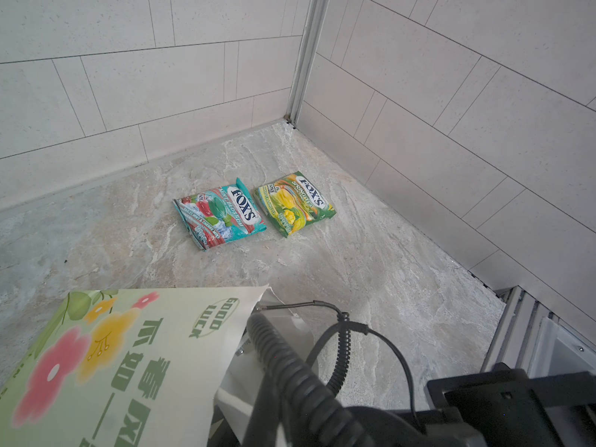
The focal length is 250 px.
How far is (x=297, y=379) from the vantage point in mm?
70

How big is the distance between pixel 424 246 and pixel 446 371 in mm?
254

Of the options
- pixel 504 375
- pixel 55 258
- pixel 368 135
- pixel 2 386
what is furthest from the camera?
pixel 368 135

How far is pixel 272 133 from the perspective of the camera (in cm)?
73.1

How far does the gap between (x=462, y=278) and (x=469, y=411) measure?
0.510 m

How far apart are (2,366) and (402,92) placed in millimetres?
830

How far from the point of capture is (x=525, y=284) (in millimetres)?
594

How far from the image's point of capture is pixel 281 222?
49.5 cm

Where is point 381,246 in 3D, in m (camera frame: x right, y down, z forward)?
(0.182, 0.050, 0.570)

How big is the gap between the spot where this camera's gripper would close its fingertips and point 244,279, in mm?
354

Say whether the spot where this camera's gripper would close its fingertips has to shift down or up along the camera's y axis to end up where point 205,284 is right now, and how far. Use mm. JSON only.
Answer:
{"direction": "down", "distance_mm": 41}

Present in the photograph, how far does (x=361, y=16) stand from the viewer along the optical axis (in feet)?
1.999

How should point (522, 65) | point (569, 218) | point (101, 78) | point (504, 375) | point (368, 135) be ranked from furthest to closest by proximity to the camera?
point (368, 135), point (569, 218), point (522, 65), point (101, 78), point (504, 375)

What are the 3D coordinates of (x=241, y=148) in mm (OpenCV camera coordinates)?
(-153, -181, 651)

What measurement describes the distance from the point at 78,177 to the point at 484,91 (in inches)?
31.95

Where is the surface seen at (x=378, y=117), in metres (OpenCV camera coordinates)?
(0.200, -0.251, 0.669)

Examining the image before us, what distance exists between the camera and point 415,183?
67.0cm

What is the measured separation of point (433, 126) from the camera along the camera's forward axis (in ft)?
1.962

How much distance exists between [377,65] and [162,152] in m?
0.547

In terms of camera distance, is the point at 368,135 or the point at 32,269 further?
the point at 368,135

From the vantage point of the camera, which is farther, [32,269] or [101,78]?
[101,78]

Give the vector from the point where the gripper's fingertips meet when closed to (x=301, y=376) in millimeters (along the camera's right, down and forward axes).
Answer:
(9, -15, -20)

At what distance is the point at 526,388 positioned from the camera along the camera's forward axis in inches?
5.21

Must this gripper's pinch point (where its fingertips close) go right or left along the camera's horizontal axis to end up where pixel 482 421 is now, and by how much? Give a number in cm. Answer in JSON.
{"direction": "right", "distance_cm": 10.6}

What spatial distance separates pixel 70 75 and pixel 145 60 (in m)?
0.122

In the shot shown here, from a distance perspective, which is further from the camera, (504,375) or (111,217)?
(111,217)

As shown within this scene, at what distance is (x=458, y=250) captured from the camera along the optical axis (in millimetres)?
661
